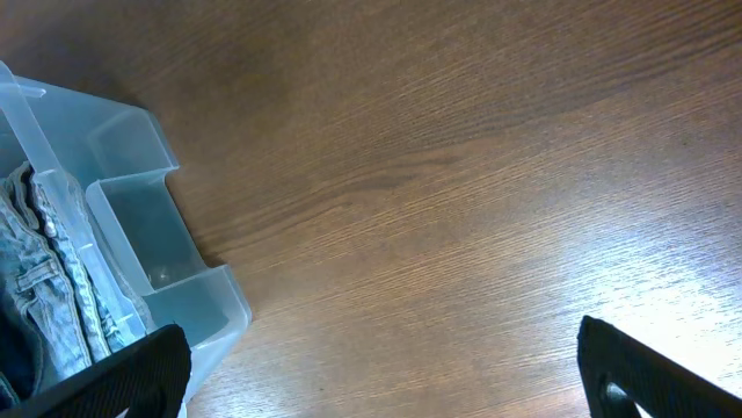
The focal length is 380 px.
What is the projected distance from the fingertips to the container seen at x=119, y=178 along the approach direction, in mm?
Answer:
208
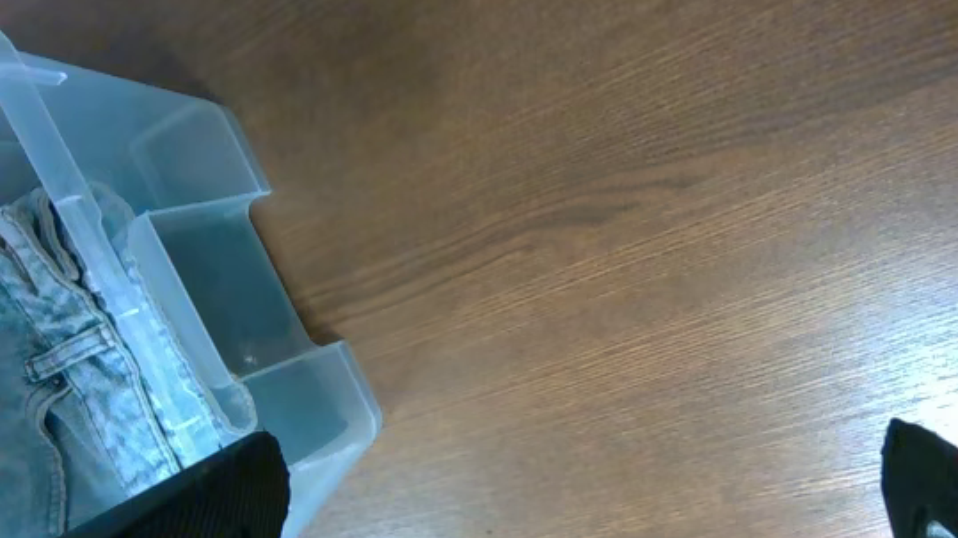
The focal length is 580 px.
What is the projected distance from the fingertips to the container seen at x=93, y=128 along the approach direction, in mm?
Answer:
227
